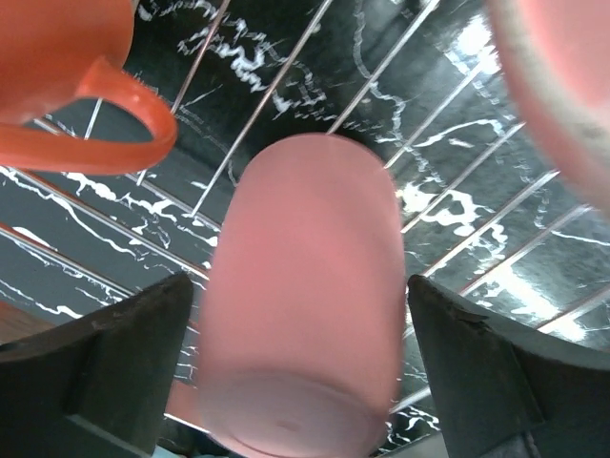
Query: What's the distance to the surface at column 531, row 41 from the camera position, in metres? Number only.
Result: 0.063
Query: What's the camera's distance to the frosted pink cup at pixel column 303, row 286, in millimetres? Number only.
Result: 109
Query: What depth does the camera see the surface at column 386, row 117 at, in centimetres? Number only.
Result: 18.0
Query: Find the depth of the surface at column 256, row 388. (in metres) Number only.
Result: 0.100
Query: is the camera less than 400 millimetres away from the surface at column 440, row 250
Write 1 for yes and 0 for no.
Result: 1
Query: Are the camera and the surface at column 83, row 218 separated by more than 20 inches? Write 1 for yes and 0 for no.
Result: 0
